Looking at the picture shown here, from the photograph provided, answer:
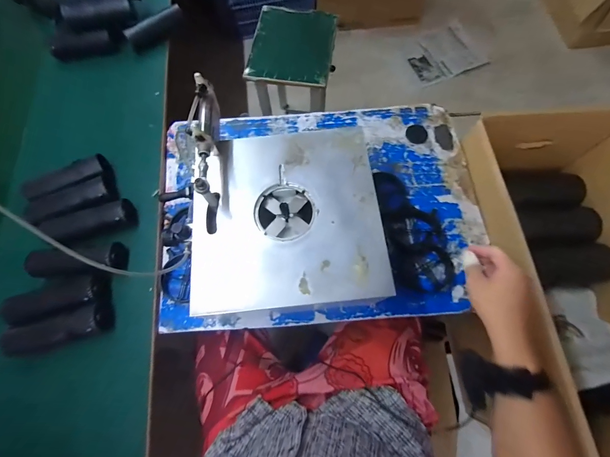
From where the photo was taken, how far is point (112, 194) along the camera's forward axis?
61.4 cm

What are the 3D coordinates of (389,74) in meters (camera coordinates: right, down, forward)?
(0.513, -0.934, 1.734)

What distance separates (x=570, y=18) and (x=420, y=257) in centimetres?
210.4

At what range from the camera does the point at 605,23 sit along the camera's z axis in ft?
5.99

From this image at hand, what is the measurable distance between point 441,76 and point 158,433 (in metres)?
2.22

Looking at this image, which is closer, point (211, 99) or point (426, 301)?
point (211, 99)

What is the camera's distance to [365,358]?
58.5cm

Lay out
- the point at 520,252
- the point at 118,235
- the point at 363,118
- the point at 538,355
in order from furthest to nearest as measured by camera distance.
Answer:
the point at 363,118, the point at 118,235, the point at 520,252, the point at 538,355

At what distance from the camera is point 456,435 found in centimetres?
78.5

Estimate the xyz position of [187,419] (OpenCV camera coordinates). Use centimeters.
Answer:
(-44.3, 72.3, 107.9)

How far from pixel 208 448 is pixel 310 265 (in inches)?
16.51

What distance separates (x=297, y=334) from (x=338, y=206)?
841mm

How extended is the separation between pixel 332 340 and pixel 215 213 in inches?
16.07

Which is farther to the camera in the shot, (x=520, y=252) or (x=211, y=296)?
(x=520, y=252)

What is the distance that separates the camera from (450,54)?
1864mm

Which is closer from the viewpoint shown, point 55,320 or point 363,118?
point 55,320

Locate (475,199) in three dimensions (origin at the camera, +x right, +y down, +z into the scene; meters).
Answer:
(0.377, -0.065, 0.634)

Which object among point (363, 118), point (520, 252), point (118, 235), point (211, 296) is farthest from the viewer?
point (363, 118)

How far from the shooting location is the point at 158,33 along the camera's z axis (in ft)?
2.60

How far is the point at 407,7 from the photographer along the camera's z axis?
5.800ft

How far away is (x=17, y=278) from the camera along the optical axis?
0.61 metres

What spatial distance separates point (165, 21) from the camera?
2.600 ft

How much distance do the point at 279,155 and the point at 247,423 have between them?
1.619ft
